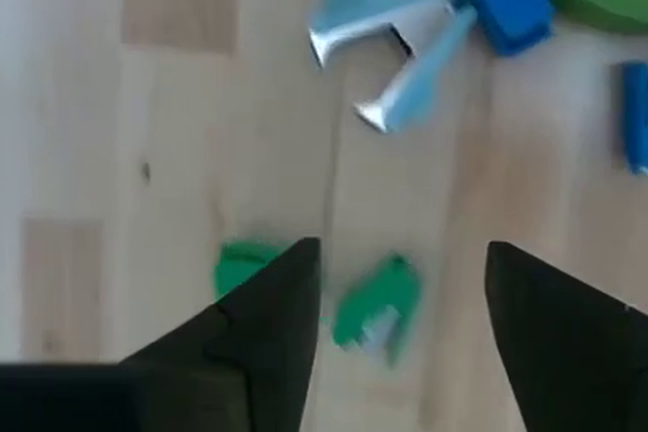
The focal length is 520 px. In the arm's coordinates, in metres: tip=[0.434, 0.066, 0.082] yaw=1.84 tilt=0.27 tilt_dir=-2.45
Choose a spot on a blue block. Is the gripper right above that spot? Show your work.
Blue block: pixel (509, 0)
Spot straight below the gripper: (412, 195)
Offset right in the picture ≈ 0.030 m
Offset up in the picture ≈ 0.066 m
Picture right, in the arm's axes = (cos(yaw), sin(yaw)) = (cos(1.84), sin(1.84)) = (-0.266, 0.964)
Picture up, in the arm's axes = (-sin(yaw), cos(yaw)) = (-0.964, -0.266)
Move = offset right × picture right + offset up × picture up = 0.030 × (-0.266, 0.964) + 0.066 × (-0.964, -0.266) = (-0.072, 0.011) m
Target = tip + move = (0.434, 0.066) + (-0.072, 0.011) = (0.362, 0.077) m
Length of the move = √((-0.072)² + 0.011²) = 0.073 m
Lined up (within 0.02 m)? 0.073 ≥ 0.02, so no
